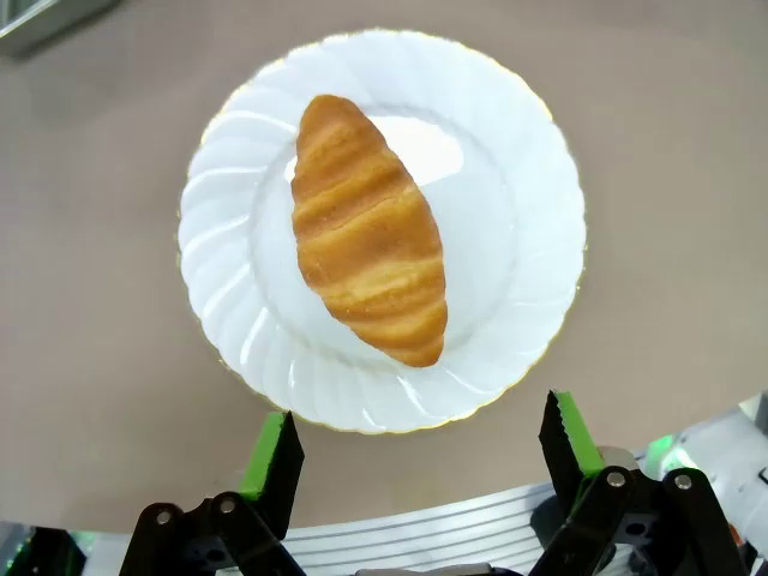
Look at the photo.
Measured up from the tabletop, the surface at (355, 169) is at 4 cm.
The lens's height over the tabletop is 23 cm.
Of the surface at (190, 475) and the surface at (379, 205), the surface at (190, 475) is lower.
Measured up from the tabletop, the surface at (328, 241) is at 4 cm.
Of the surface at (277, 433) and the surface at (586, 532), the surface at (586, 532) is higher.
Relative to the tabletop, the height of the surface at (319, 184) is 3 cm.
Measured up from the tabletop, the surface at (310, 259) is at 4 cm.
